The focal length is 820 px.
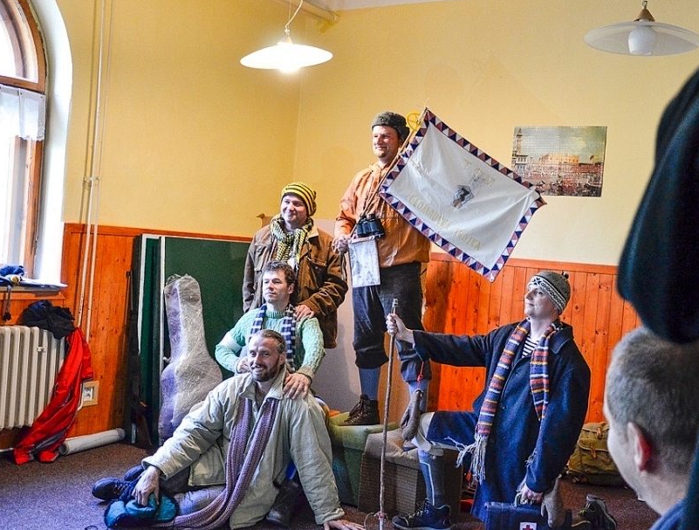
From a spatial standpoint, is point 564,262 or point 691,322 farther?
point 564,262

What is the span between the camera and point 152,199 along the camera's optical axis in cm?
324

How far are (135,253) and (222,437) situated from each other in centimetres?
100

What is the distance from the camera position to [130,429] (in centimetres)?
324

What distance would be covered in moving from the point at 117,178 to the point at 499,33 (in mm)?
1530

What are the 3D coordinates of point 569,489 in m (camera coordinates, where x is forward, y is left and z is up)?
(2.69, -0.72, -0.74)

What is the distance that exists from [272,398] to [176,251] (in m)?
0.99

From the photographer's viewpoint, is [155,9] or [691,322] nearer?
[691,322]

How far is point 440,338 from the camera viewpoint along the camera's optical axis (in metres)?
2.48

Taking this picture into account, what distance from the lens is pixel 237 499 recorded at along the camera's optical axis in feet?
8.29

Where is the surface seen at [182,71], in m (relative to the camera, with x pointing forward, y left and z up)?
(3.15, 0.64, 0.74)

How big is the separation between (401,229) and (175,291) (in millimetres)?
1078

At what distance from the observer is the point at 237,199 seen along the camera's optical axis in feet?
10.6

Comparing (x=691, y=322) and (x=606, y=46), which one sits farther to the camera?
(x=606, y=46)

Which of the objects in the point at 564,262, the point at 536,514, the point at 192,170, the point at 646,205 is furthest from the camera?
the point at 192,170

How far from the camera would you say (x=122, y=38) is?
3.10 m

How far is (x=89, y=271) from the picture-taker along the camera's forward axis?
320 centimetres

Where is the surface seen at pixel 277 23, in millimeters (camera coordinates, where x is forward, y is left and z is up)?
(2964, 259, 875)

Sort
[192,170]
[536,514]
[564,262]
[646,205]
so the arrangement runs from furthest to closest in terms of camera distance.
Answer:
1. [192,170]
2. [564,262]
3. [536,514]
4. [646,205]

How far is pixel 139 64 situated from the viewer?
3125 mm

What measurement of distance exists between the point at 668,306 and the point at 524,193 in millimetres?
1789

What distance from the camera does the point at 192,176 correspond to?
3.22 metres

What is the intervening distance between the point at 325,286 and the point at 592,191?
1000 mm
